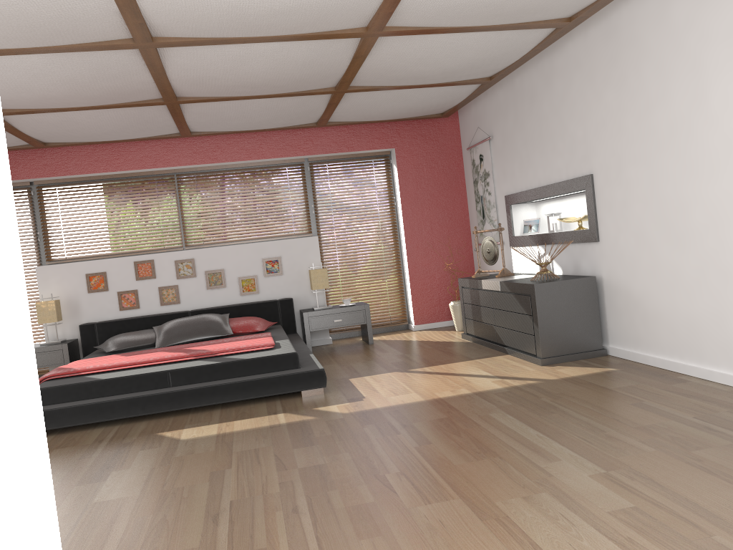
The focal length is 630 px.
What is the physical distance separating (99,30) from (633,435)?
11.4 ft

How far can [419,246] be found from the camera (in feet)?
24.0

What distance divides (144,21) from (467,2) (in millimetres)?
1790

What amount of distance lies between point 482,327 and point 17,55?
4.16 m

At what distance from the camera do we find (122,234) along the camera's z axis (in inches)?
272

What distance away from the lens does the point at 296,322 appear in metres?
6.95

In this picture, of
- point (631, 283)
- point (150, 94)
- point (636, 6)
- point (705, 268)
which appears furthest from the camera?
point (150, 94)

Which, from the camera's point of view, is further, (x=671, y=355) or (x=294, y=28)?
(x=671, y=355)

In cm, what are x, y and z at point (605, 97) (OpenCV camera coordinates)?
(169, -126, 449)

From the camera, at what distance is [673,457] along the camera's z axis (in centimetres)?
265

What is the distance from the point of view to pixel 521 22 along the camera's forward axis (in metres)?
4.19

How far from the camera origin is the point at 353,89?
5.41 m

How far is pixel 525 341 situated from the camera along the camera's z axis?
4.95 m

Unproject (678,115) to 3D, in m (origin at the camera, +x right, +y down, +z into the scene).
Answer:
(1.86, -0.95, 3.79)

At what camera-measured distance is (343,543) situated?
2205 mm

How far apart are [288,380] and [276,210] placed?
3.09 metres

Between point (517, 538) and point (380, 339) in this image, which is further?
point (380, 339)

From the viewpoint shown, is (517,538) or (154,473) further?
(154,473)

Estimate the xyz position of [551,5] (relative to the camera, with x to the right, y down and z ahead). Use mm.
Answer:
(1120, -1631, 3841)

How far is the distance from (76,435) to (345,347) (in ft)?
9.85

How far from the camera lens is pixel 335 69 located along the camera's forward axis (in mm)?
4714

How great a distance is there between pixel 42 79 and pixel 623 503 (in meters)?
4.09

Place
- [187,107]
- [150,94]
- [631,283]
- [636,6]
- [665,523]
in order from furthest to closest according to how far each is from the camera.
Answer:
[187,107] → [150,94] → [631,283] → [636,6] → [665,523]
